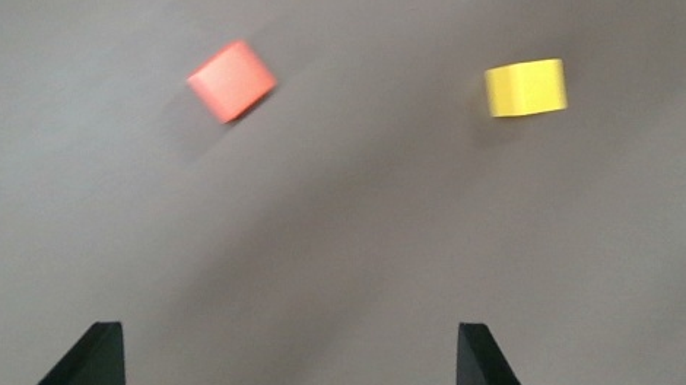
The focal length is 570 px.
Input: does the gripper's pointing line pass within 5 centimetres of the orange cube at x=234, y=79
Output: No
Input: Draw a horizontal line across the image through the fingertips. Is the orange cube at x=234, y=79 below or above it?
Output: Above
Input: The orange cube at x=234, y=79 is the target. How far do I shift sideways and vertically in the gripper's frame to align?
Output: Left by 2.7 inches, up by 2.8 inches
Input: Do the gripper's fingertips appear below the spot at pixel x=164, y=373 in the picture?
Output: No
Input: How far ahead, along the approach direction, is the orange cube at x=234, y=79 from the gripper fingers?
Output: Approximately 12.6 inches
